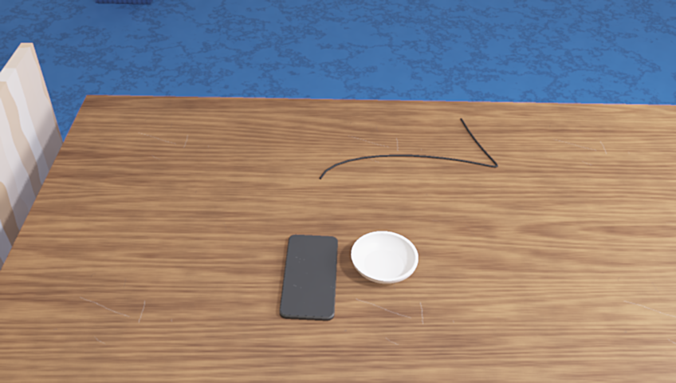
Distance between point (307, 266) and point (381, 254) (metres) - 0.111 m
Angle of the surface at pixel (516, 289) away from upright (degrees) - 90°
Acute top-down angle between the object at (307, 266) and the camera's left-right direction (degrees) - 88°
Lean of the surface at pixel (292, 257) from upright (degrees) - 90°
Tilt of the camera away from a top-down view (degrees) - 49°
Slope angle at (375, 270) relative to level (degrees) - 0°
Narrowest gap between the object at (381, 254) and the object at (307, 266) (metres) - 0.024 m
